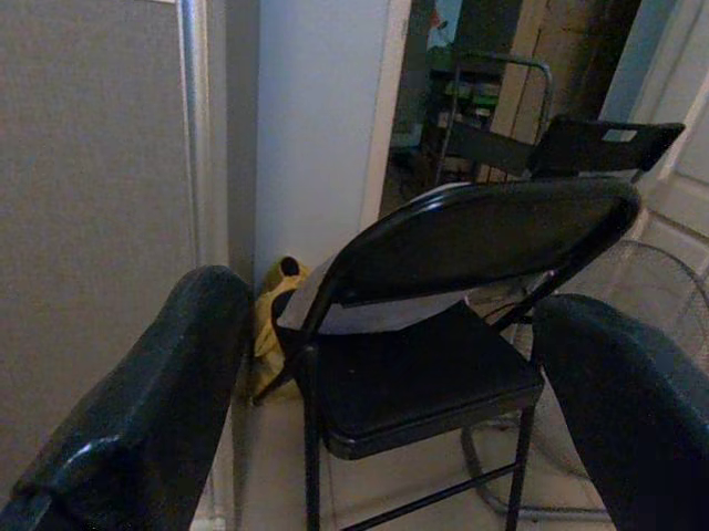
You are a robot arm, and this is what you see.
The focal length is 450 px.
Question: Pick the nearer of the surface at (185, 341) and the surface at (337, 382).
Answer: The surface at (185, 341).

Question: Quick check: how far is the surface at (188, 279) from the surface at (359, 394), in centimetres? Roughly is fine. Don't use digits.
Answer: Fifty-seven centimetres.

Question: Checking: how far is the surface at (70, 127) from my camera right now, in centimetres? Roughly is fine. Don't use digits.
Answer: Forty-four centimetres.

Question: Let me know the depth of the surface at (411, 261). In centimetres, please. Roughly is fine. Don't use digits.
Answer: Forty-seven centimetres.

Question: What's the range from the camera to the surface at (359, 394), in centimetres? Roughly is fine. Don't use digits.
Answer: Sixty-three centimetres.

